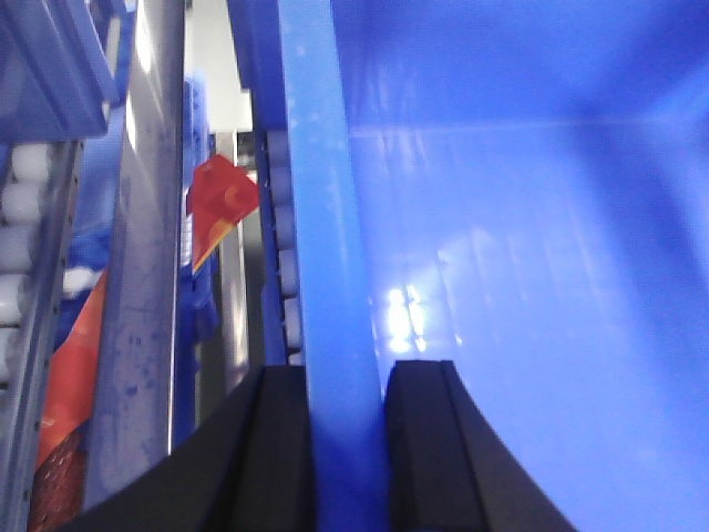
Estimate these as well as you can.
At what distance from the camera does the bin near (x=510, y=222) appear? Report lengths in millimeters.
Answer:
roughly 311 millimeters
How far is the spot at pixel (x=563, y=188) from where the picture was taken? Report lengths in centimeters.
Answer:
roughly 31.7 centimeters
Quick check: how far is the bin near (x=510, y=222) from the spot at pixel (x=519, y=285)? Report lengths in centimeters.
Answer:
roughly 3.7 centimeters
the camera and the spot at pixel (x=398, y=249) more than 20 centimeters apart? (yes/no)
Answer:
yes
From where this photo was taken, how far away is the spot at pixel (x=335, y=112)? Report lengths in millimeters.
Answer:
roughly 145 millimeters
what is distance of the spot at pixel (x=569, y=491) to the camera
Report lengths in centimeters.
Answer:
roughly 25.2 centimeters
